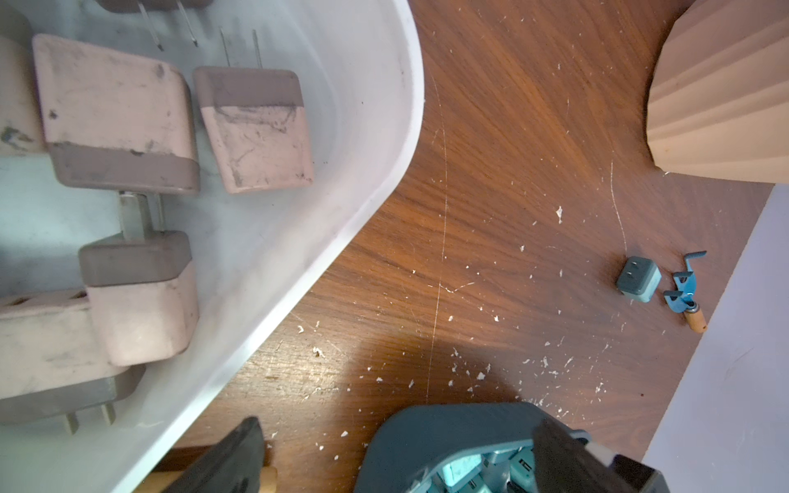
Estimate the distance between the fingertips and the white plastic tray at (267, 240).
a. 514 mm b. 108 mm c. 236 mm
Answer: b.
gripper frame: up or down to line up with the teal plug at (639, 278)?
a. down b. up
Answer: a.
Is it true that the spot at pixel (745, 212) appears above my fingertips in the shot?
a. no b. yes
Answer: b.
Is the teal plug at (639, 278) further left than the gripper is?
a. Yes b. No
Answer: b.
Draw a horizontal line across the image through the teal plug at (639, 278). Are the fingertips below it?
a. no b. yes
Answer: b.
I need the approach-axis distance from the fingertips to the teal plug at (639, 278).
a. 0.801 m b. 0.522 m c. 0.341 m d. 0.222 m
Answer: d.
